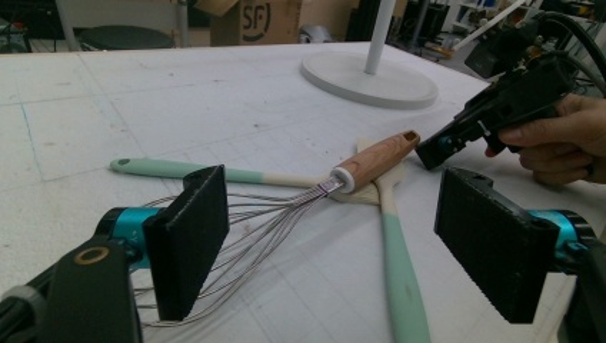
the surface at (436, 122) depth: 0.383m
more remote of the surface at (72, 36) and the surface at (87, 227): the surface at (72, 36)
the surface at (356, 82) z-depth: 0.423m
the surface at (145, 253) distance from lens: 0.069m
